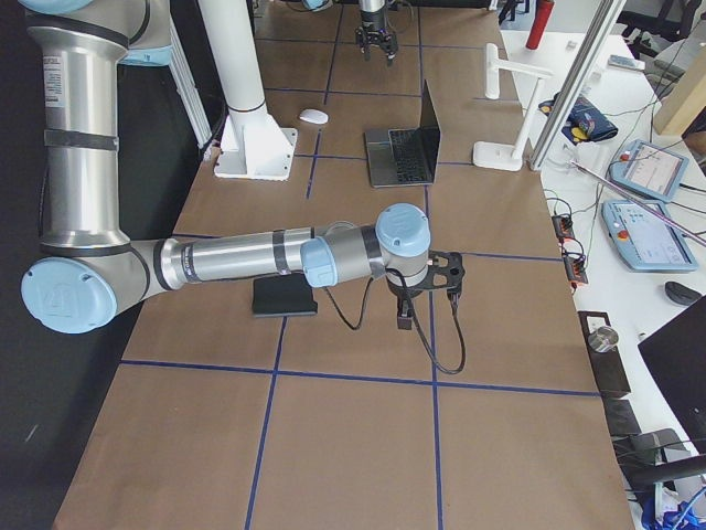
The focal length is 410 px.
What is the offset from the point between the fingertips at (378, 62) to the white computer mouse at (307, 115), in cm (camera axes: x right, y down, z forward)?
-26.5, 8.9, 24.6
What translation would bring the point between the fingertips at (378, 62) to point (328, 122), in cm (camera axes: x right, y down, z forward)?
-18.2, 12.0, 23.2
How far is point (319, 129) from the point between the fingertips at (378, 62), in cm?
34.0
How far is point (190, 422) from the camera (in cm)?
95.5
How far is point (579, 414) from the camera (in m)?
0.964
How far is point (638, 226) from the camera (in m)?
1.418
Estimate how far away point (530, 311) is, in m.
1.118
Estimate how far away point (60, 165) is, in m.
0.553
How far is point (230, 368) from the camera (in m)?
1.031
